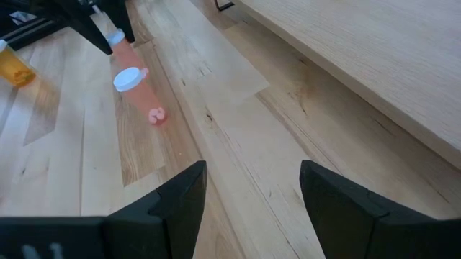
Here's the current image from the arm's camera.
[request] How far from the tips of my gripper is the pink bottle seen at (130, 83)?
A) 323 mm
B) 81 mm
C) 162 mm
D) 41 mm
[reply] C)
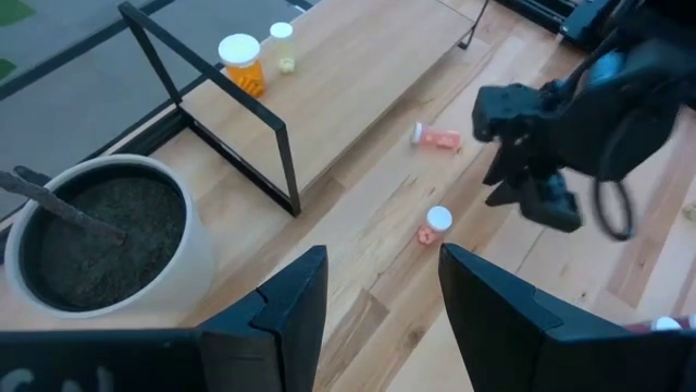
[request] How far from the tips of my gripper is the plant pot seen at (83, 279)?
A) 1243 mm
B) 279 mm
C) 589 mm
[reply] B)
